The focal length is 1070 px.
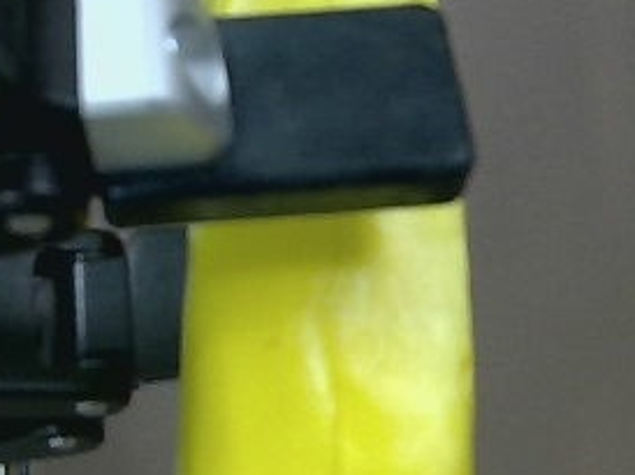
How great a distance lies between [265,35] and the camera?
0.377ft

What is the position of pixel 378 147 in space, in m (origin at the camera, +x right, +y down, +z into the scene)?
(0.006, -0.009, 0.112)

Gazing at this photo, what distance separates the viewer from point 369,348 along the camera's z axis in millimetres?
120

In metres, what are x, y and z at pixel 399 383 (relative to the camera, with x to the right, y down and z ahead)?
(0.009, 0.016, 0.120)

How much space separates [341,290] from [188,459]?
2.6 cm

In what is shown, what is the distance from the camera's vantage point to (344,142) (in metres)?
0.111

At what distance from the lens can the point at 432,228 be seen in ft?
0.415

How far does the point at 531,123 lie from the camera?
362mm

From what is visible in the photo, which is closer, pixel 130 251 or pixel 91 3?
pixel 91 3

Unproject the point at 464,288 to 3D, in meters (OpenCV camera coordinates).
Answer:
(0.016, 0.006, 0.123)

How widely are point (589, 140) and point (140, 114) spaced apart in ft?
0.879

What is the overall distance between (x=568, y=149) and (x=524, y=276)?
0.043m

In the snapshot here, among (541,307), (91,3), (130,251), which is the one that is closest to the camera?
(91,3)

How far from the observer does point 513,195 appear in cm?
36.4

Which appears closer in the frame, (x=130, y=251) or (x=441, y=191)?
(x=441, y=191)

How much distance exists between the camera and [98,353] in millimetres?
163

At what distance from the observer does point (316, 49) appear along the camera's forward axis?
0.116 meters

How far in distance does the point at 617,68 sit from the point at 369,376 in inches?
9.82

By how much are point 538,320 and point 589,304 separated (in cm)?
1.8

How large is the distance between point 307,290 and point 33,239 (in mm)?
32

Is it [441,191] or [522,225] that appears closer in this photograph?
[441,191]

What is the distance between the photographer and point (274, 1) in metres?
0.133

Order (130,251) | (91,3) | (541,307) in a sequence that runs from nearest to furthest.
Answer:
1. (91,3)
2. (130,251)
3. (541,307)
